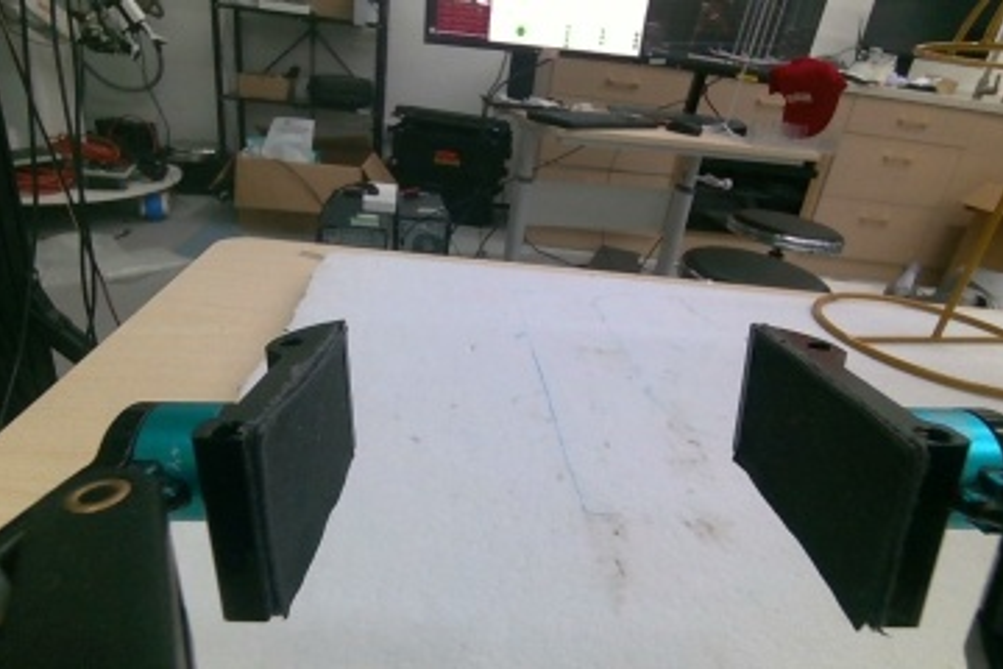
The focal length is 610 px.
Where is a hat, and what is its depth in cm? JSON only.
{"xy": [809, 82], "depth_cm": 157.4}
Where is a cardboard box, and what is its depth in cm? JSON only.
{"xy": [260, 87], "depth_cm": 269.6}
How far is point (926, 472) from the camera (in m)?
0.07
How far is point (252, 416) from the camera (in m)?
0.07
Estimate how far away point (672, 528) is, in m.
0.21
